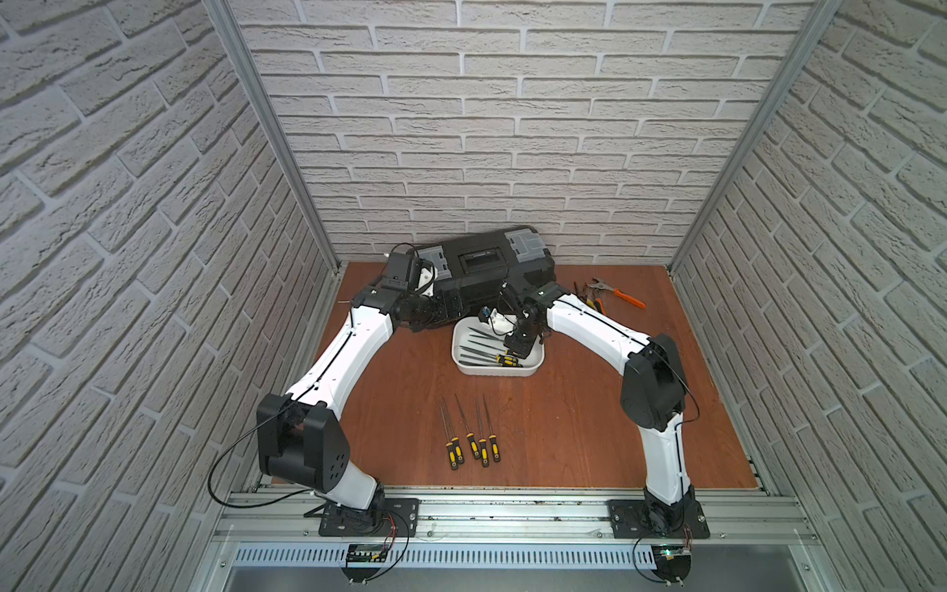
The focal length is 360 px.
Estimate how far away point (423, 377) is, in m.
0.967
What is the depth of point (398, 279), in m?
0.649
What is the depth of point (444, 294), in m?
0.744
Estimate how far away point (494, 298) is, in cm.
100.6
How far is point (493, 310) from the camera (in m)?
0.848
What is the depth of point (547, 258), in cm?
101.4
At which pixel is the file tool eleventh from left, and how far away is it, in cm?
(504, 362), 97.0 cm
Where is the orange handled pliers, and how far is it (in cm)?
(597, 285), 116.6 cm
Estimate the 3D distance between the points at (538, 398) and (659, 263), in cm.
69.1
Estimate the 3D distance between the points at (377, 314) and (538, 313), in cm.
29.5
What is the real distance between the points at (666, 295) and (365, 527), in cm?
104.8
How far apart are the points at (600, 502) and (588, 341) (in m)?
0.426
